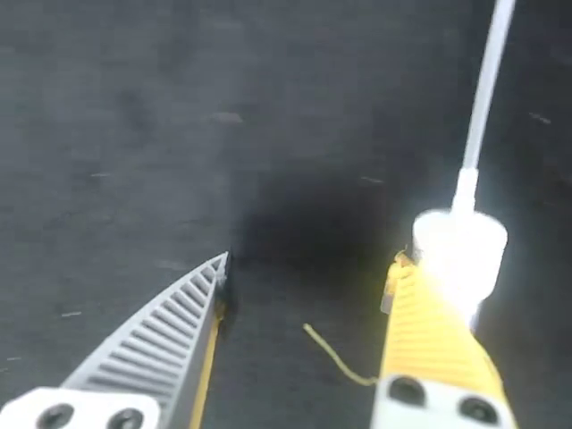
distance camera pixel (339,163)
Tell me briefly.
Roughly 120 mm from the viewpoint.
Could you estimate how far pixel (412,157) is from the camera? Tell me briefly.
118 mm from the camera.
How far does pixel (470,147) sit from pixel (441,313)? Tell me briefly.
About 48 mm, straight-line.
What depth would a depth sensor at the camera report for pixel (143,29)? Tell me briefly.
Roughly 111 mm.
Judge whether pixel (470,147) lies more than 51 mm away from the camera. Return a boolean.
true
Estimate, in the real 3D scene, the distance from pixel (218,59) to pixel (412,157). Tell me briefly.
Straight line: 62 mm.
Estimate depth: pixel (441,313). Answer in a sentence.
It's 100 mm away.
